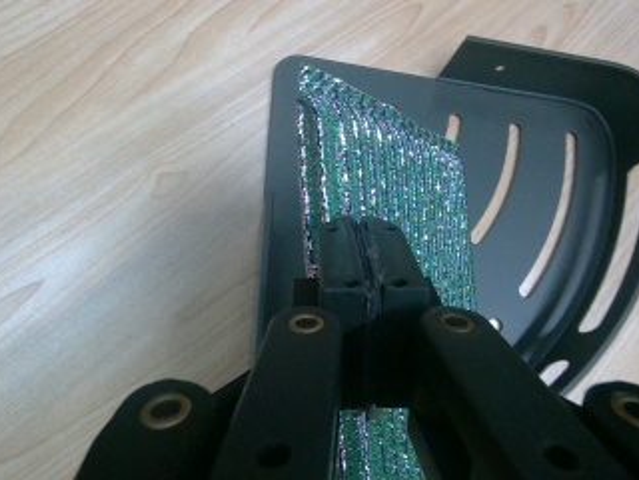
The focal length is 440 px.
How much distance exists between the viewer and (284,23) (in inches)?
10.07

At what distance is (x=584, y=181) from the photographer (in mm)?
269

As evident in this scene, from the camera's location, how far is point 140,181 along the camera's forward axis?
21.6 cm

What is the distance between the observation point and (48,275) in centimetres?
19.6

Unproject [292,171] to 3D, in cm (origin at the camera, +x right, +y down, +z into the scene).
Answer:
(-1.5, -3.7, 23.2)

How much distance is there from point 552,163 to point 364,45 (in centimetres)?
13.6

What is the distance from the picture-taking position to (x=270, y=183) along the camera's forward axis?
228 millimetres

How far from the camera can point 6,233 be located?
197mm

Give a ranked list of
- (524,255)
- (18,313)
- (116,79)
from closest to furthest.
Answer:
1. (18,313)
2. (116,79)
3. (524,255)

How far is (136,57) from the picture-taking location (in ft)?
0.760

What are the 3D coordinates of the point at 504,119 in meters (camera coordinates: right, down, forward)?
(0.114, -0.075, 0.269)

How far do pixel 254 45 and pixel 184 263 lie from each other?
132 millimetres

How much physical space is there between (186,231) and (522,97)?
0.727 feet

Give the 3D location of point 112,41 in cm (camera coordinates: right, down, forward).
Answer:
(-11.1, -10.7, 23.1)

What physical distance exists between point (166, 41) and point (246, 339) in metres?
0.167

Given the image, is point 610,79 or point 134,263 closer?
point 134,263

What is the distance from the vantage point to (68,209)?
8.08 inches

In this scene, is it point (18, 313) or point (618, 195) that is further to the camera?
point (618, 195)

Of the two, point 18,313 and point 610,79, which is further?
point 610,79

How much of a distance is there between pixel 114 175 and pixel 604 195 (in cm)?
28.3

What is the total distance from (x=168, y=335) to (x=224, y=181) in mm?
81

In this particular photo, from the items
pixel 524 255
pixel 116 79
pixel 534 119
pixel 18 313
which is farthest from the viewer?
pixel 534 119

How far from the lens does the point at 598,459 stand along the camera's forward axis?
48 mm
